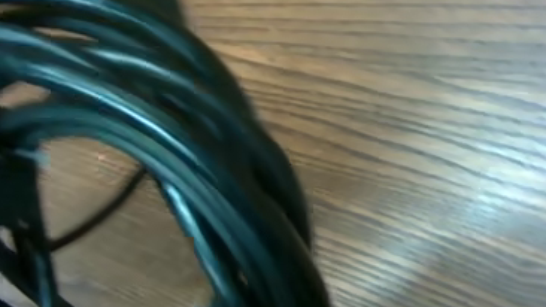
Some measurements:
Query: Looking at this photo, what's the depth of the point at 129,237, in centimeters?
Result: 29.8 cm
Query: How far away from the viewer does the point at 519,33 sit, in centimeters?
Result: 21.7 cm
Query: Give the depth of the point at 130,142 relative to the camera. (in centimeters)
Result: 8.2 cm
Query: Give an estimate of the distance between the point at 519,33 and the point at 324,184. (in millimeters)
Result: 114 mm
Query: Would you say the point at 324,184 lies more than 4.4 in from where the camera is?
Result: yes
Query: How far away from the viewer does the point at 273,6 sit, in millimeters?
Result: 276 mm
